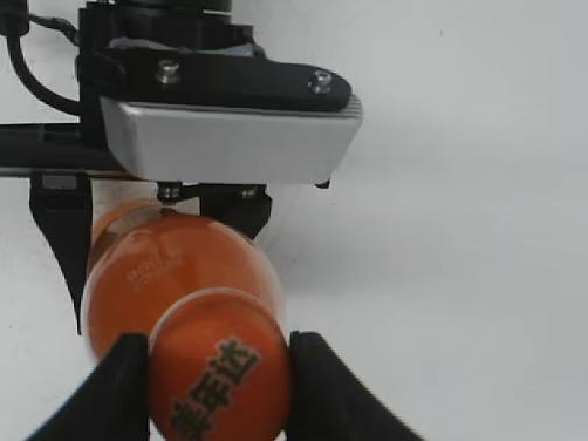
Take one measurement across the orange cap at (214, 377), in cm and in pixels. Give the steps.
True size ≈ 2.7 cm
Edges: (149, 377), (289, 377)
Apparent size = 289 - 149 = 140 px
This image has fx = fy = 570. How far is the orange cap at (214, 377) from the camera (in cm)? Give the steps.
Depth = focal length × true size / apparent size = 570 × 2.7 / 140 = 11.0 cm
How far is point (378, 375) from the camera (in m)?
0.39
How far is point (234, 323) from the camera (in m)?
0.11
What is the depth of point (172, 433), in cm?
10.7
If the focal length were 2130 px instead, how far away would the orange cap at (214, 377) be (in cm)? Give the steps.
Depth = focal length × true size / apparent size = 2130 × 2.7 / 140 = 41.1 cm
